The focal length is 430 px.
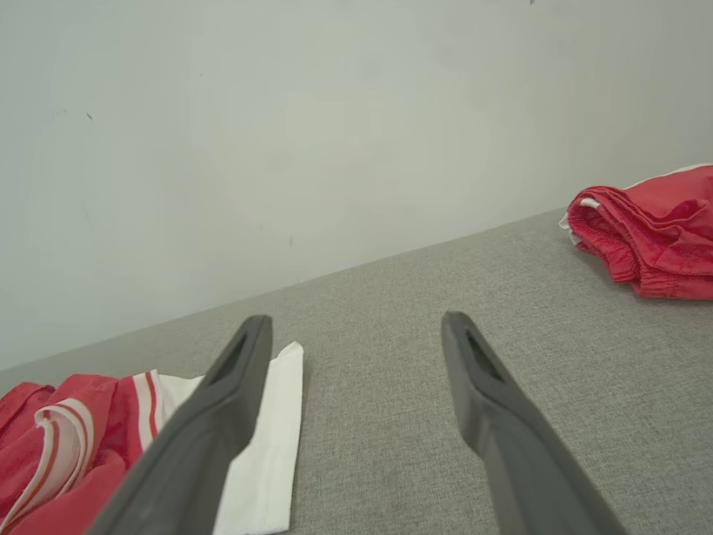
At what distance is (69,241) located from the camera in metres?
0.631

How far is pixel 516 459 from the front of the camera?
0.237ft

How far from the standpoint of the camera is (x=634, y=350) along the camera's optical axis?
0.236 m

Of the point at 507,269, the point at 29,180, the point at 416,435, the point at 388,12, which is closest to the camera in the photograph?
the point at 416,435

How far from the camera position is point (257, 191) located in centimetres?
59.1

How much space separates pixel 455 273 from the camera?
37.1 centimetres

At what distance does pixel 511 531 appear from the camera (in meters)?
0.066

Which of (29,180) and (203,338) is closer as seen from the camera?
(203,338)

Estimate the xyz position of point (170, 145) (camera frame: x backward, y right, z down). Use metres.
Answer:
(-0.570, -0.243, -0.159)

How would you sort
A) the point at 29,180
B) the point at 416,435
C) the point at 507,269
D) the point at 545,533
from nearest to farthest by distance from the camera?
1. the point at 545,533
2. the point at 416,435
3. the point at 507,269
4. the point at 29,180

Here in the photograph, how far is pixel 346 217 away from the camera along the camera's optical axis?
60.1 cm

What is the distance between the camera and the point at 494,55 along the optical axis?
1.673 feet

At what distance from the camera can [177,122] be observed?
1.832ft

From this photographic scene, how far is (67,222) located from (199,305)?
0.217m

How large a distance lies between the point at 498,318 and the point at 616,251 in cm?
8.8

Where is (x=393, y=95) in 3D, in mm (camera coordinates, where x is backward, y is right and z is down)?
(-534, 46, -213)

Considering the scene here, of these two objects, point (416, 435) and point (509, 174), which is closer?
point (416, 435)

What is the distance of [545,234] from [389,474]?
0.916 feet

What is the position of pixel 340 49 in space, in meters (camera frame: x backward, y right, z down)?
(-0.516, -0.019, -0.260)

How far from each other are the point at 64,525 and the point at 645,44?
0.687 metres

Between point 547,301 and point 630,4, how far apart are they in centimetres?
41.8

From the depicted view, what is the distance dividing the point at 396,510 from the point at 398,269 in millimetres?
253

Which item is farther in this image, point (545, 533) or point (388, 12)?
point (388, 12)
